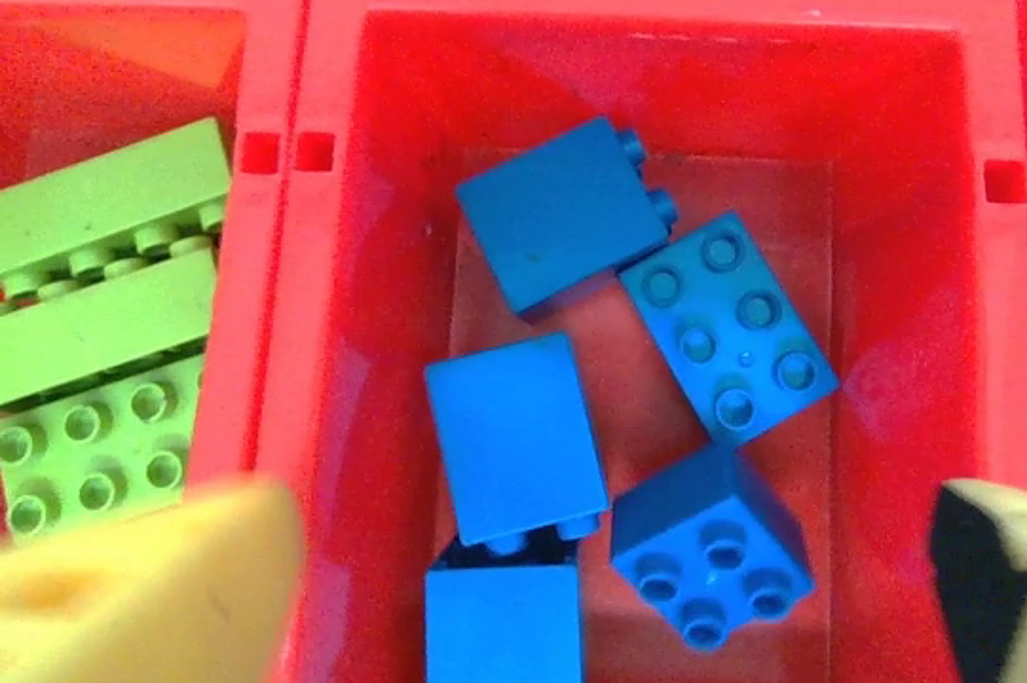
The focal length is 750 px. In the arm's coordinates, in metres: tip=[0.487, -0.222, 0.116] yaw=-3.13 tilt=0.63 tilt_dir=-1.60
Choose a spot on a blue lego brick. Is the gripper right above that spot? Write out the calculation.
Blue lego brick: pixel (748, 367)
Going straight down, the gripper lands at: (603, 466)
Error right in the picture: about 0.034 m
Error up in the picture: about 0.021 m
Picture right, in the arm's axes = (cos(yaw), sin(yaw)) = (cos(-3.13), sin(-3.13)) = (-1.000, -0.012)
Picture up, in the arm's axes = (-sin(yaw), cos(yaw)) = (0.012, -1.000)
Move = error right * picture right + error up * picture up = 0.034 * (-1.000, -0.012) + 0.021 * (0.012, -1.000) = (-0.034, -0.021) m
New position = tip + move = (0.487, -0.222) + (-0.034, -0.021) = (0.453, -0.243) m
Length of the move = sqrt((-0.034)^2 + (-0.021)^2) = 0.040 m
Lined up (within 0.02 m)? 0.040 >= 0.02, so no
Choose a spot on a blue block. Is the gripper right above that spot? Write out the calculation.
Blue block: pixel (707, 543)
Going straight down, the gripper lands at: (603, 466)
Error right in the picture: about 0.021 m
Error up in the picture: about -0.014 m
Picture right, in the arm's axes = (cos(yaw), sin(yaw)) = (cos(-3.13), sin(-3.13)) = (-1.000, -0.012)
Picture up, in the arm's axes = (-sin(yaw), cos(yaw)) = (0.012, -1.000)
Move = error right * picture right + error up * picture up = 0.021 * (-1.000, -0.012) + (-0.014) * (0.012, -1.000) = (-0.021, 0.014) m
New position = tip + move = (0.487, -0.222) + (-0.021, 0.014) = (0.466, -0.208) m
Length of the move = sqrt((-0.021)^2 + 0.014^2) = 0.025 m
Lined up (within 0.02 m)? 0.025 >= 0.02, so no
